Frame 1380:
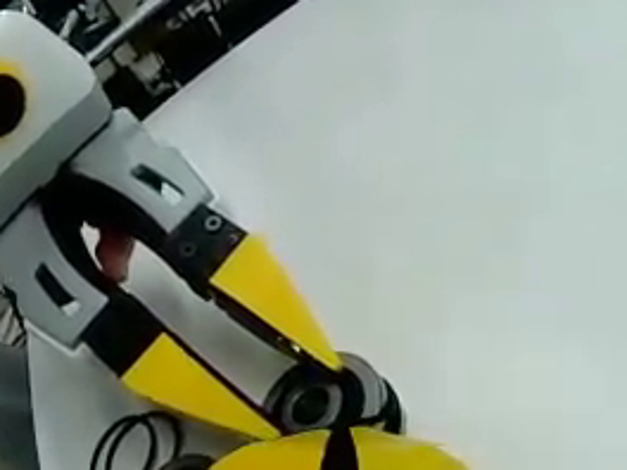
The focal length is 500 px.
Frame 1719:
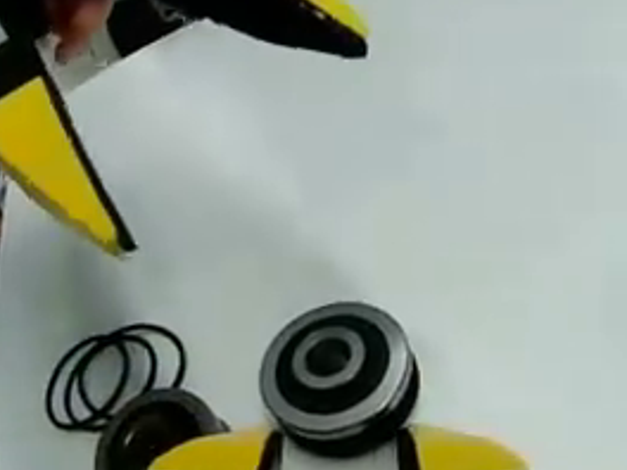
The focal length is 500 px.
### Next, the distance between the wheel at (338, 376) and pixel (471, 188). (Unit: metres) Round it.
0.10 m

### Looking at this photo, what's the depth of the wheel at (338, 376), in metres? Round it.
0.12 m

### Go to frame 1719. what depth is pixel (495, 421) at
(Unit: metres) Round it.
0.12 m

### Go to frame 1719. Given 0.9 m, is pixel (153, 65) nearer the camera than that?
yes

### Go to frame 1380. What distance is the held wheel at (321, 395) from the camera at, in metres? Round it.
0.14 m

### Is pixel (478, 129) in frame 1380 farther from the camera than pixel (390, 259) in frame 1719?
yes

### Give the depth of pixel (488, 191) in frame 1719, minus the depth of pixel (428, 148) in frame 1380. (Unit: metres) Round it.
-0.05 m

